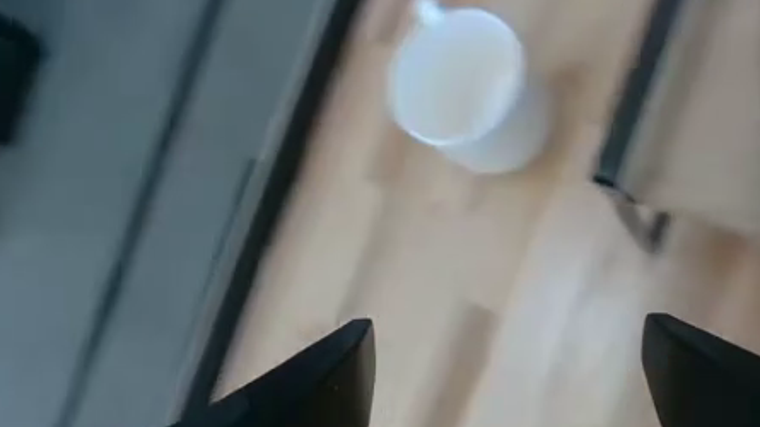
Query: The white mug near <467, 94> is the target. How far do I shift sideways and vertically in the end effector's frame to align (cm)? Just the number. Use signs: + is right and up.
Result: (-0.4, 2.6)
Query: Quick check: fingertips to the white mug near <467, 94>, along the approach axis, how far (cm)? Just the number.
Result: 25.2
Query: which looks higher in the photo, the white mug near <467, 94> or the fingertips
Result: the white mug near <467, 94>
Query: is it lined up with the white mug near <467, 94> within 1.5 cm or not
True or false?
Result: false
